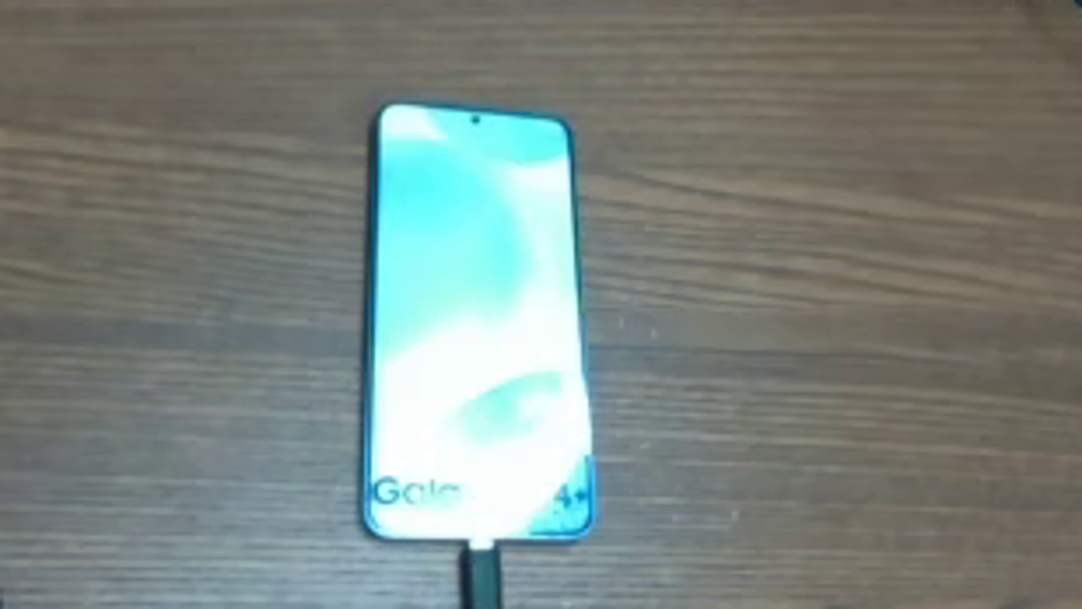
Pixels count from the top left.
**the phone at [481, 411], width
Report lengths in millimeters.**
around 73 mm

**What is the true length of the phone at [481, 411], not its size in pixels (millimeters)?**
around 156 mm

